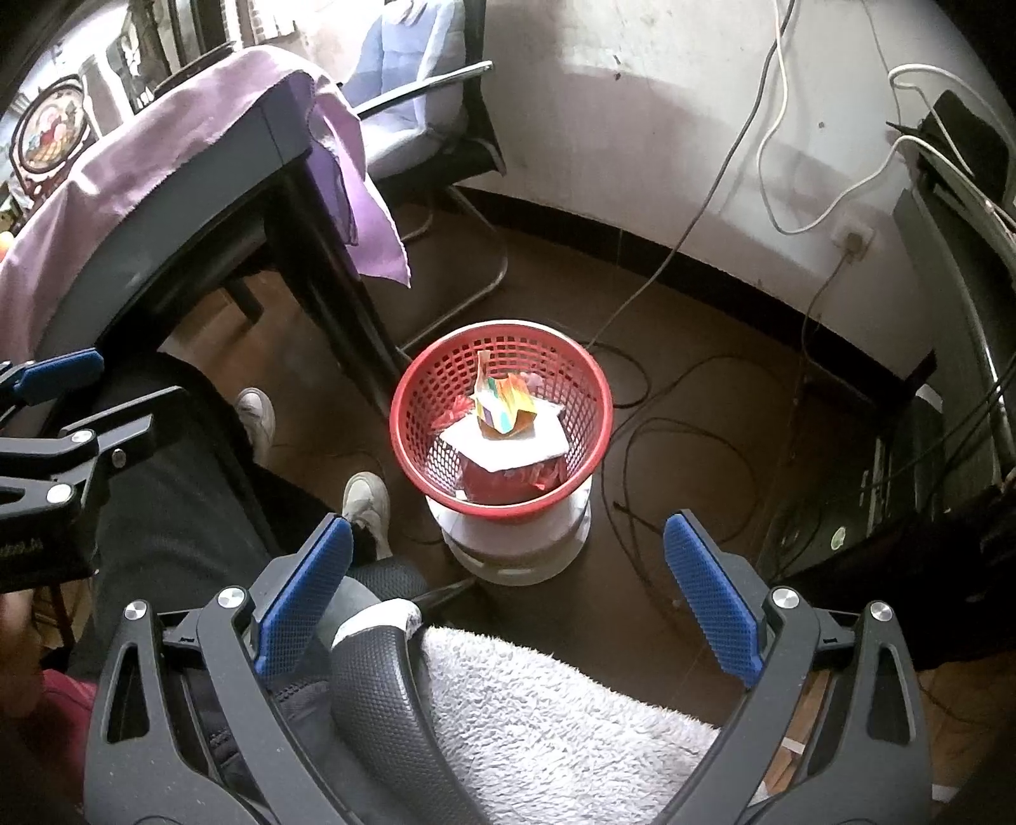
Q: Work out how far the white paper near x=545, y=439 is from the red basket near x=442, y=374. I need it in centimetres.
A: 13.6
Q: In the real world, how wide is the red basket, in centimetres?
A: 20.8
